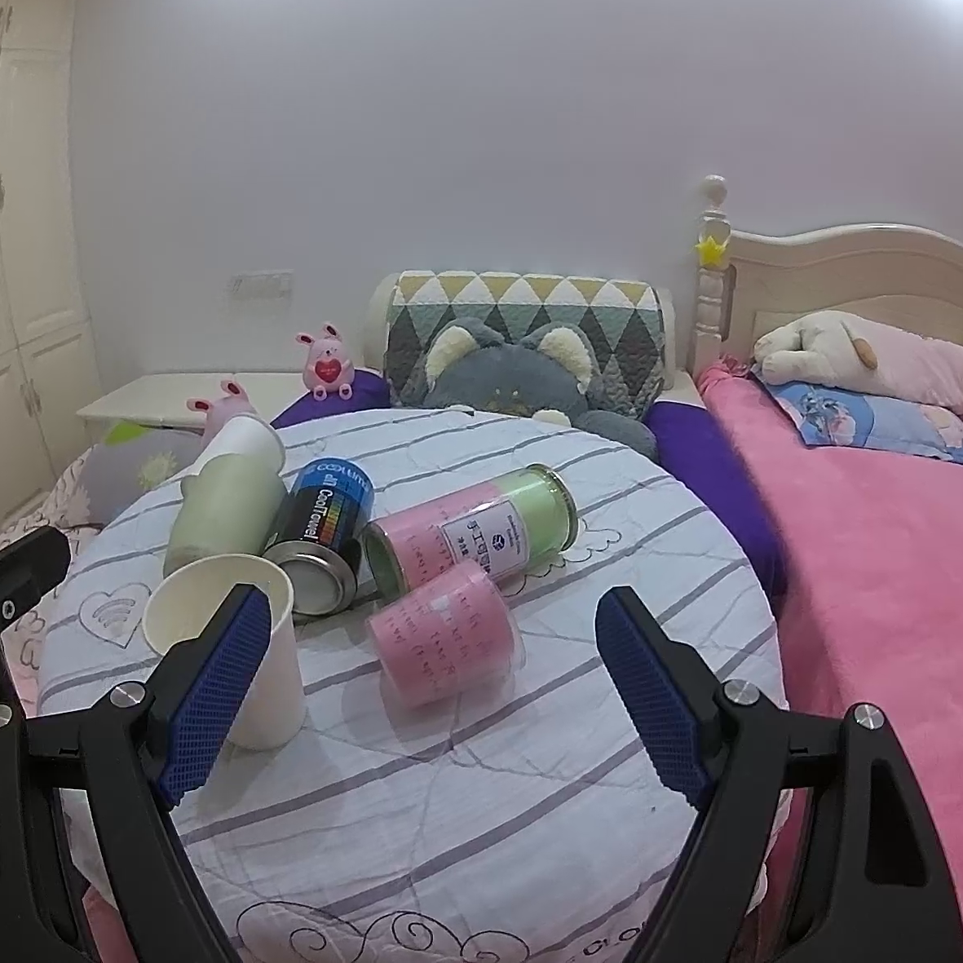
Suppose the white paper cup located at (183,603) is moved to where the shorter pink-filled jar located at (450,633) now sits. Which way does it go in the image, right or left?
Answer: Right.
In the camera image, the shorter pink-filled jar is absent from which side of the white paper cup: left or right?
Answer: Left.
